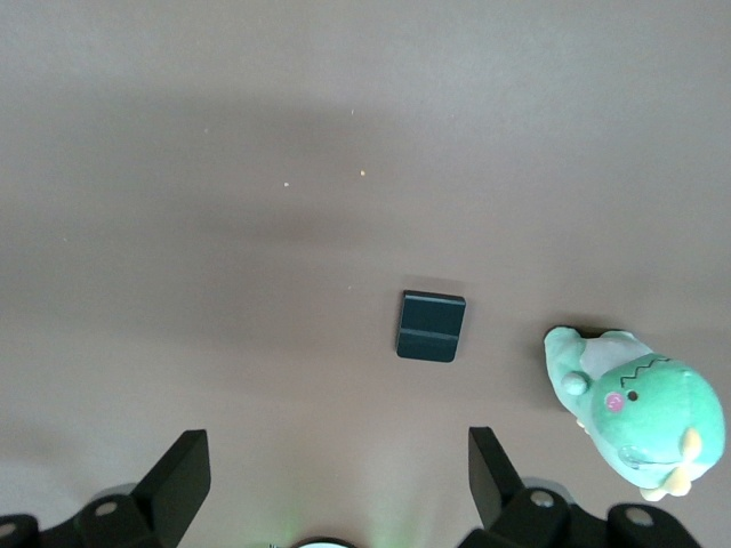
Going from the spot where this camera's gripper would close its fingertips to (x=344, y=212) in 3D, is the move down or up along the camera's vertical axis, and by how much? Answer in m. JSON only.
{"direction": "up", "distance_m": 0.129}

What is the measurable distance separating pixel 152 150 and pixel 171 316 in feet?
0.659

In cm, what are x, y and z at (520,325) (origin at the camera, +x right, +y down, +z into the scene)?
(18.1, 6.0, 52.7)

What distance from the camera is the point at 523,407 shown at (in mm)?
571

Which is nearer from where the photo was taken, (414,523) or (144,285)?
(144,285)

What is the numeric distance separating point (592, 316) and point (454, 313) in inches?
6.46

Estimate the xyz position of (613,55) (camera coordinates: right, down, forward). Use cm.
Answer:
(23.2, -20.8, 41.3)

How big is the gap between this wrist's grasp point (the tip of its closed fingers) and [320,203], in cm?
35.0

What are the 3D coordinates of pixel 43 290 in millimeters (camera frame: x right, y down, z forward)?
(-400, 18, 539)

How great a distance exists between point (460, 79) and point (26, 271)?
54.6 centimetres

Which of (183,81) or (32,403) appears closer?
(183,81)

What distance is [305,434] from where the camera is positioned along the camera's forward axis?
1.986 feet

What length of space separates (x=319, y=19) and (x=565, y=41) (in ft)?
0.765

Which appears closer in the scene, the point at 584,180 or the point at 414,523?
the point at 584,180

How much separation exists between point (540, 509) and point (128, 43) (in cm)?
51.5

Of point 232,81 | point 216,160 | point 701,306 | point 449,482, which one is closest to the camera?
point 232,81

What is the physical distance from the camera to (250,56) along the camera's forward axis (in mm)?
430

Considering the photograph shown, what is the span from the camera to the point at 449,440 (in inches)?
23.52

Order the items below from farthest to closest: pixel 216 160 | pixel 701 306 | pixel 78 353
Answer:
pixel 78 353
pixel 701 306
pixel 216 160

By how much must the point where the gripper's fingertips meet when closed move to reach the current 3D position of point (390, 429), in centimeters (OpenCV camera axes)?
(4.0, 14.8, 43.2)

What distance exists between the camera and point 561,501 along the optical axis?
10.3 cm

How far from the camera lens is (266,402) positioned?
23.15 inches

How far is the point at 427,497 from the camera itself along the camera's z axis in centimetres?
63.9

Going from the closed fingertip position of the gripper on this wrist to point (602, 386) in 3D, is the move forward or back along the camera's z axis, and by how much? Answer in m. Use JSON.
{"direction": "forward", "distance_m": 0.248}

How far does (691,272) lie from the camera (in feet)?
1.609

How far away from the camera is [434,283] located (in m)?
0.512

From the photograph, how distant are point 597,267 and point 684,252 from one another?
9.3 centimetres
